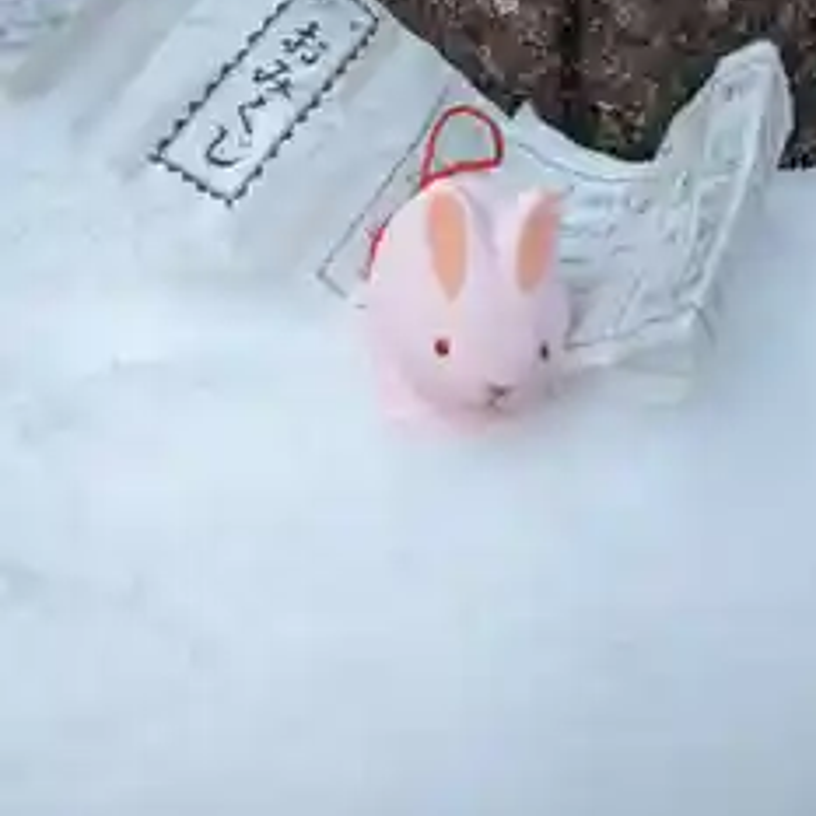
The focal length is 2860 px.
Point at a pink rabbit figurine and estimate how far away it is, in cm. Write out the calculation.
Pixel: (467, 299)
Endpoints: (443, 411), (492, 176)
Apparent span = sqrt((492 - 443)^2 + (411 - 176)^2) = 240 px
Real span ≈ 4.2 cm
Depth = focal length * real span / apparent span = 2860 * 4.2 / 240 = 50.0 cm
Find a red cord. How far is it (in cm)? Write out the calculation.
Pixel: (453, 166)
Endpoints: (369, 271), (492, 117)
Apparent span = sqrt((492 - 369)^2 + (271 - 117)^2) = 197 px
Real span ≈ 3.8 cm
Depth = focal length * real span / apparent span = 2860 * 3.8 / 197 = 55.2 cm
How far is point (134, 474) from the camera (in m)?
0.495
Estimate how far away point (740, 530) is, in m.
0.477
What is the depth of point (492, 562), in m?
0.473
